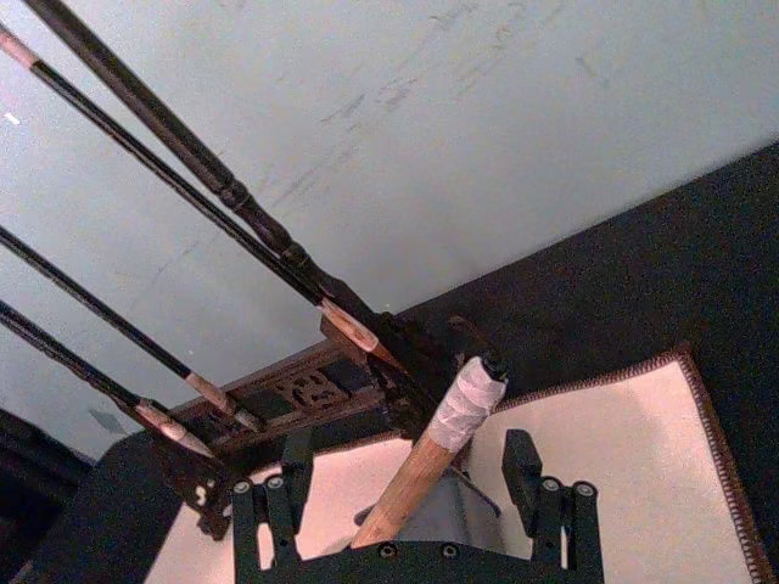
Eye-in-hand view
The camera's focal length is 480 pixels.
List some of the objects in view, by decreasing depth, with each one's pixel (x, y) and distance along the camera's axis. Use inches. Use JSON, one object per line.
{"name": "wooden stick", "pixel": [145, 411], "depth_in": 14.8}
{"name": "white felt mat", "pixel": [343, 483], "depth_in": 14.1}
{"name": "white felt mat", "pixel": [644, 434], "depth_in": 9.1}
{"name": "wooden stick", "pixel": [156, 116], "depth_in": 8.0}
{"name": "wooden stick", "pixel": [474, 393], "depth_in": 5.6}

